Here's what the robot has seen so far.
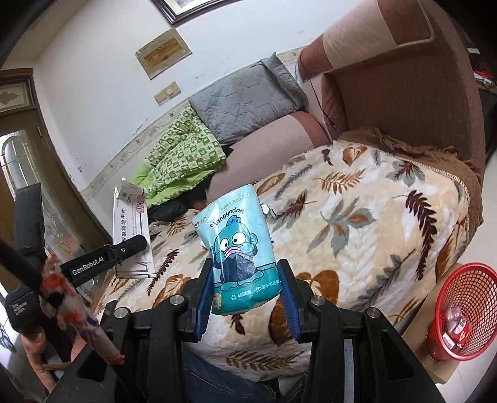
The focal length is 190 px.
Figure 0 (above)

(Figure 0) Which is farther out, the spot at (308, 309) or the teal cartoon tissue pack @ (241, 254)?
teal cartoon tissue pack @ (241, 254)
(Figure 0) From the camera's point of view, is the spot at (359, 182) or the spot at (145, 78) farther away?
spot at (145, 78)
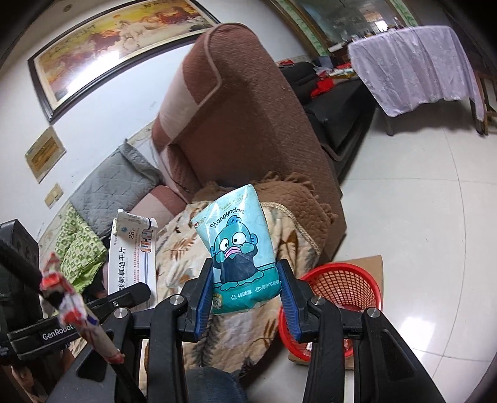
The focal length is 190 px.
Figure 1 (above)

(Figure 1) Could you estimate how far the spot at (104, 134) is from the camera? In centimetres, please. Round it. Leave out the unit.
97
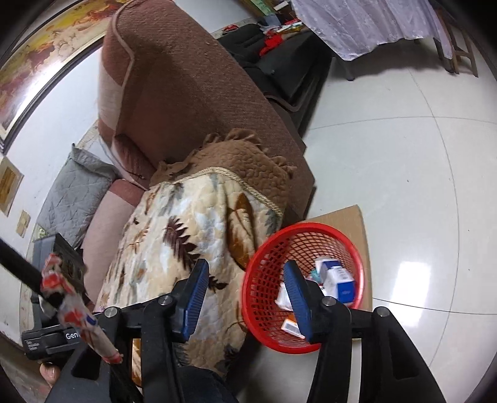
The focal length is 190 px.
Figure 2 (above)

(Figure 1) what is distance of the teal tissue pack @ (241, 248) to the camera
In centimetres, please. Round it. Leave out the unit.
11
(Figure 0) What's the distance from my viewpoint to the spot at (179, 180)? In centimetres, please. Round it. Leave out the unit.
90
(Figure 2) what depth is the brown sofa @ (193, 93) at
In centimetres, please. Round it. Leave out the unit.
37
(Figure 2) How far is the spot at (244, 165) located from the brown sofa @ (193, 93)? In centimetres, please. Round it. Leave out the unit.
22
